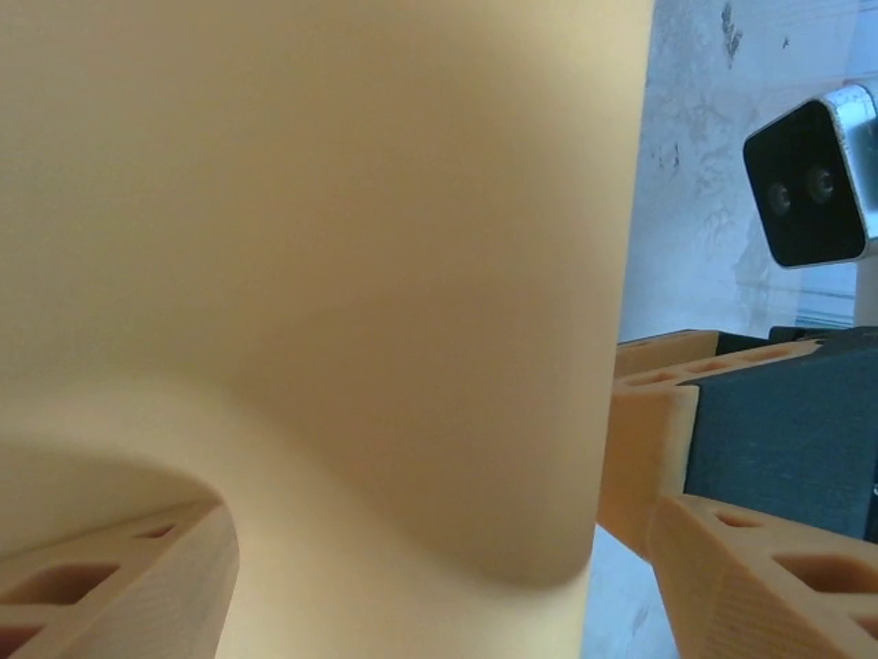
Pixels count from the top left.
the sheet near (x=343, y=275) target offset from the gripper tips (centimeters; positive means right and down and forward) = (-2, -4, +1)
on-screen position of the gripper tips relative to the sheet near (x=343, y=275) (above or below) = below
